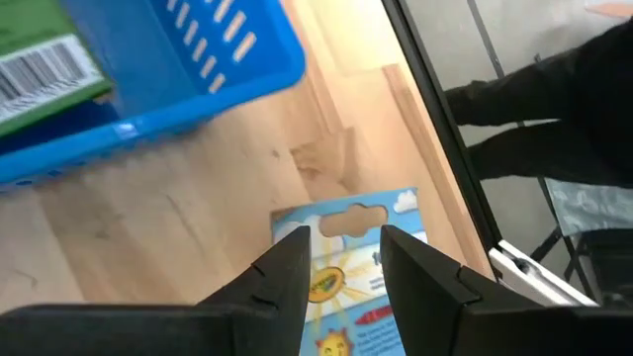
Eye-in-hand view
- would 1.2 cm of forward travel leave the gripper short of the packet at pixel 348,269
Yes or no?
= yes
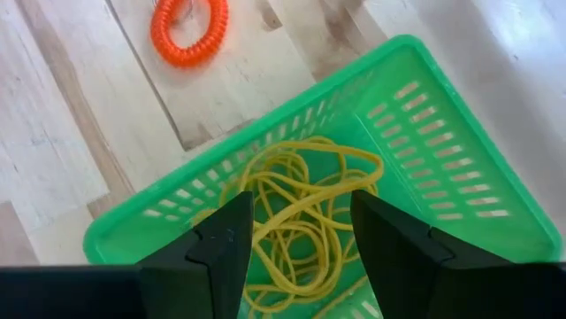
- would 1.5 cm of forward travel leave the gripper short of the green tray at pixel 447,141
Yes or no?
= yes
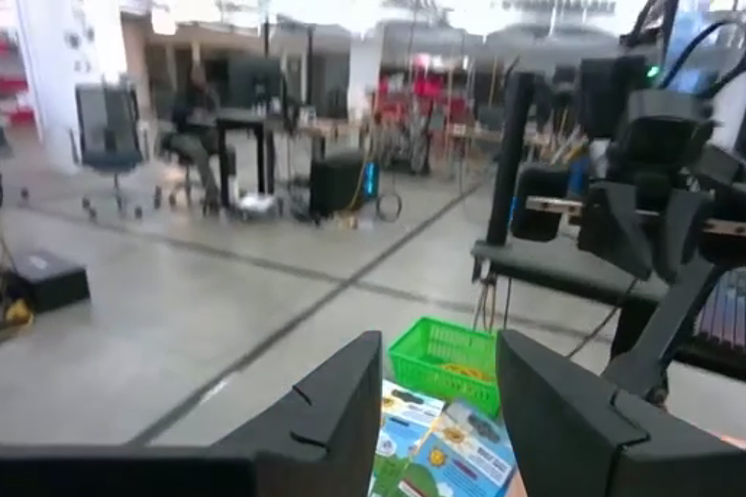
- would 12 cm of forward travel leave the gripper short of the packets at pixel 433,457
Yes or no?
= yes
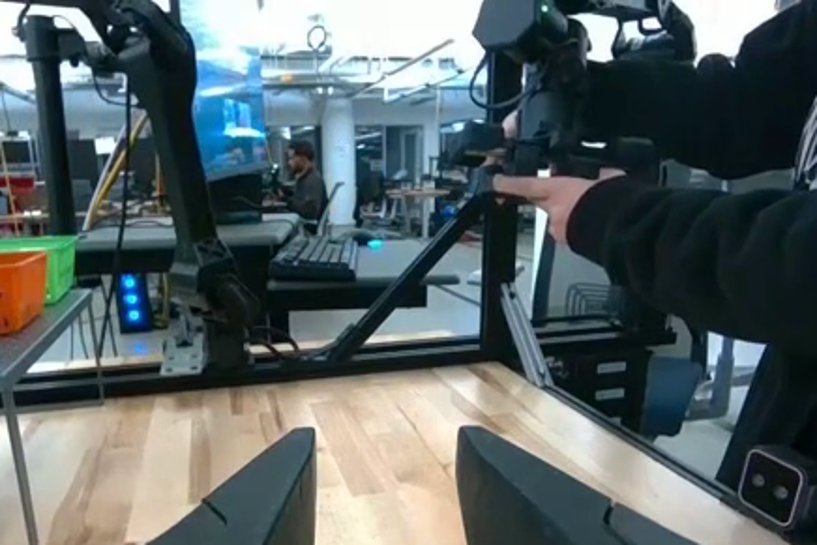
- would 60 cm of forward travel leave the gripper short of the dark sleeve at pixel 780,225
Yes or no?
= no
